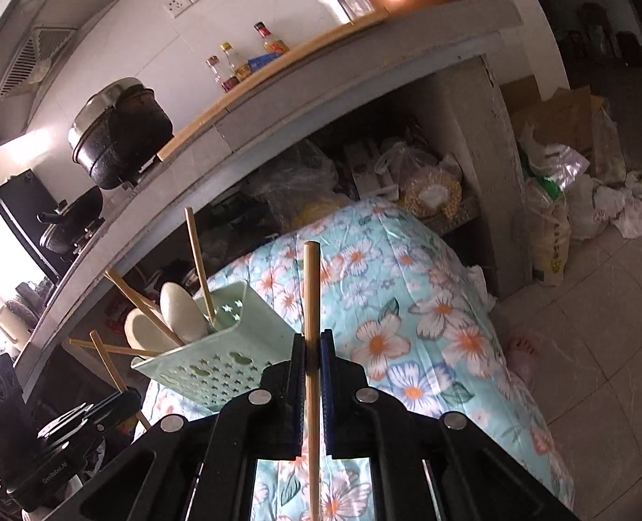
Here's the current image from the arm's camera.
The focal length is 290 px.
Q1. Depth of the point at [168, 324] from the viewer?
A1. About 222 millimetres.

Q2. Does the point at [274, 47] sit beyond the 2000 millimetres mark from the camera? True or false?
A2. False.

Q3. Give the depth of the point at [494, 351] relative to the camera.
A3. About 235 millimetres.

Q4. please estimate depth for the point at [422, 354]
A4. About 248 millimetres.

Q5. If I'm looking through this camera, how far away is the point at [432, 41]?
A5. About 331 millimetres.

